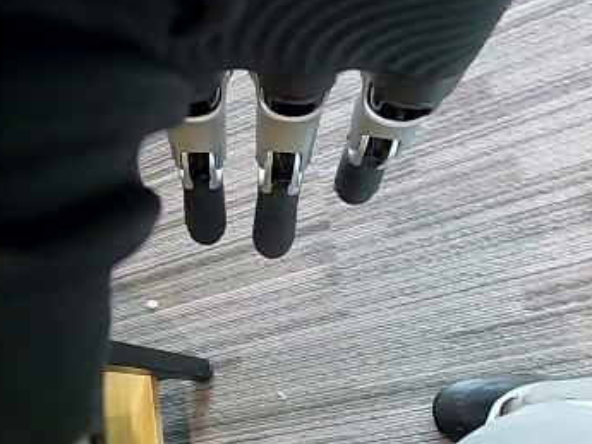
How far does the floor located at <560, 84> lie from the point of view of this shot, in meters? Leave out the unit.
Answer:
0.590
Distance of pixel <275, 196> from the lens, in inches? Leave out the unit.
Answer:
6.4
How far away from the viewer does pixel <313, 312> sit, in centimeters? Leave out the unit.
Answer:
59.8
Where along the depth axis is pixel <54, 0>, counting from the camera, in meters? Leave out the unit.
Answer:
0.040
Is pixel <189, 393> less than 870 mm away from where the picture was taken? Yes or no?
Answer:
yes
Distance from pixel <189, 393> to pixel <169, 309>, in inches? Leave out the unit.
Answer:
4.4
